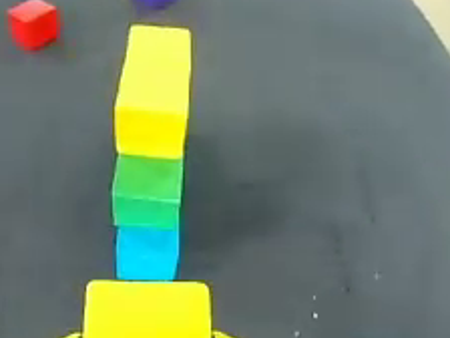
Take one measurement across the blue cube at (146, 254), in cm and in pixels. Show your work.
Physical span ≈ 3.0 cm
Opposite edges: (117, 254), (177, 254)
Apparent span = 177 - 117 = 60 px
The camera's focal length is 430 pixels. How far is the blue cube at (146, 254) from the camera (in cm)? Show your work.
Distance from the camera = focal length · physical span / apparent span = 430 · 3.0 / 60 = 21.5 cm
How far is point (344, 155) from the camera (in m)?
0.276
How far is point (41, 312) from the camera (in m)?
0.206
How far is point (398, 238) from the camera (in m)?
0.240
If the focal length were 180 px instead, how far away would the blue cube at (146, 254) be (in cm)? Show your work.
Distance from the camera = focal length · physical span / apparent span = 180 · 3.0 / 60 = 9.0 cm
